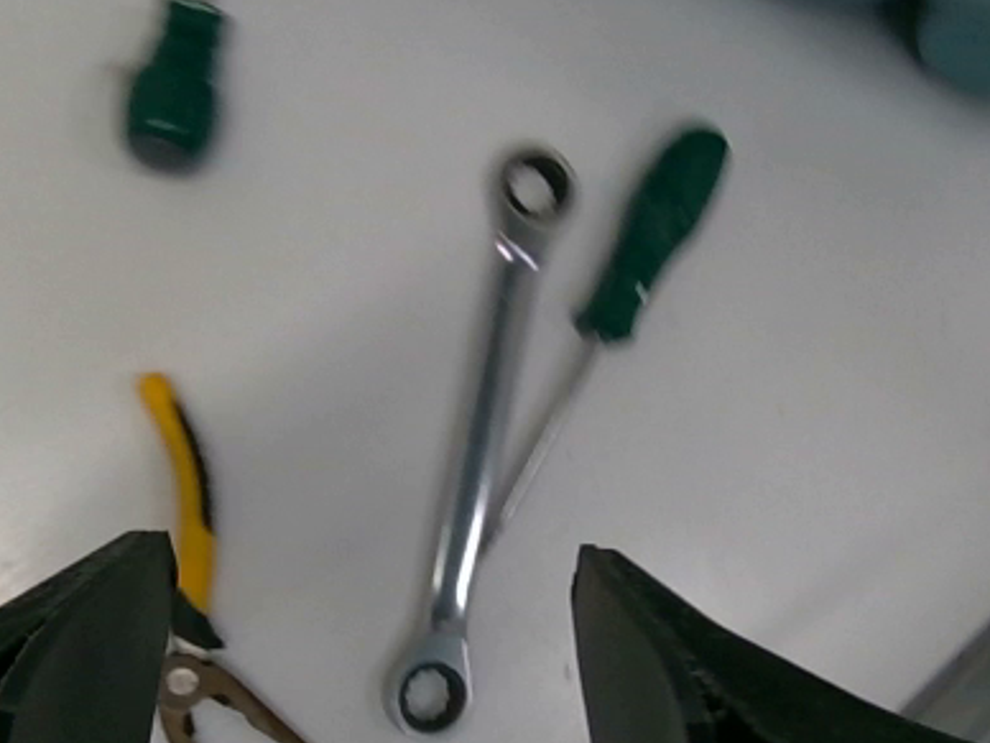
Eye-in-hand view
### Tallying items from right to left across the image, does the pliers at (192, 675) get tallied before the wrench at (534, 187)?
no

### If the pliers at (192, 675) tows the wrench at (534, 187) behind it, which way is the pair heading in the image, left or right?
left

